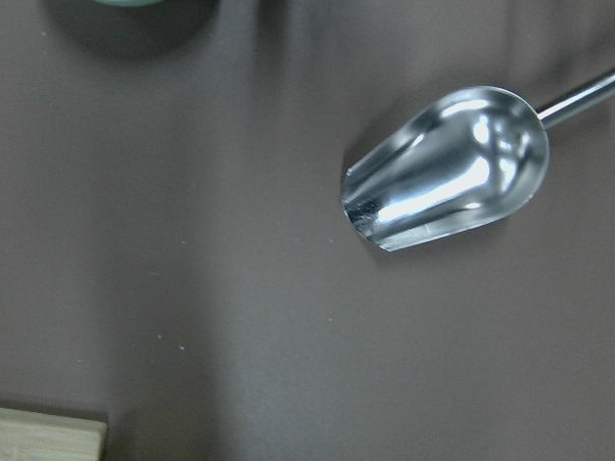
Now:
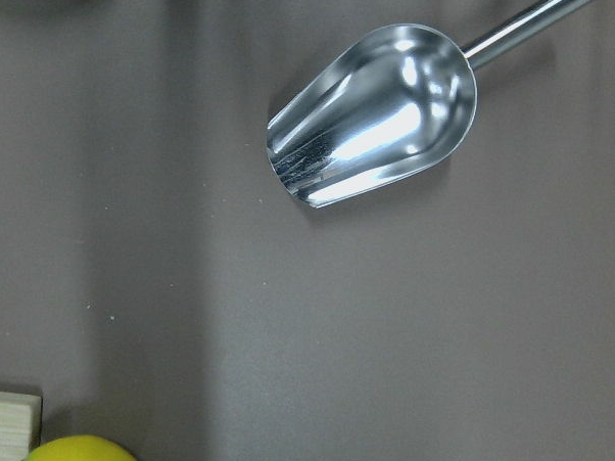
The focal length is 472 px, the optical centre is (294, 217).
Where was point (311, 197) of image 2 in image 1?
[378, 242]
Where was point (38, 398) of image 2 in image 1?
[105, 424]
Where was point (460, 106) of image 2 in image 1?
[529, 163]
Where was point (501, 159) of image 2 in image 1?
[557, 212]
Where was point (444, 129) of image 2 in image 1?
[512, 183]
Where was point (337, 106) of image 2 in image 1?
[413, 158]
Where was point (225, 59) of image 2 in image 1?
[304, 107]
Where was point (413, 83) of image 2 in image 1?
[484, 140]
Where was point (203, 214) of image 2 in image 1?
[276, 251]
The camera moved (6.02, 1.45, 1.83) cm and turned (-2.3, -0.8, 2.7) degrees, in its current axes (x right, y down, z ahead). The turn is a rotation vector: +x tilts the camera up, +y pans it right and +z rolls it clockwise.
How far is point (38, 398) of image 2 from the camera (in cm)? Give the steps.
Match in image 1: (105, 424)
Lens distortion: small
With the camera's turn undone = (105, 424) rotated by (2.3, 0.8, -2.7) degrees = (125, 409)
Shift in x = 125 - 38 = 87 px
Pixels from centre = 125 - 294 = -169 px
Depth = (focal length × move right - pixels from centre × move ahead) / shift = (472 × 6.02 - (-169) × 1.83) / 87 = (2841.44 - (-309.27)) / 87 = 3150.71 / 87 = 36.2 cm
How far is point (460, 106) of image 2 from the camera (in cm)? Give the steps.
Match in image 1: (529, 163)
Lens distortion: small
With the camera's turn undone = (529, 163) rotated by (2.3, 0.8, -2.7) degrees = (535, 132)
Shift in x = 535 - 460 = 75 px
Pixels from centre = 535 - 294 = 241 px
Depth = (focal length × move right - pixels from centre × move ahead) / shift = (472 × 6.02 - 241 × 1.83) / 75 = (2841.44 - 441.03) / 75 = 2400.41 / 75 = 32.0 cm
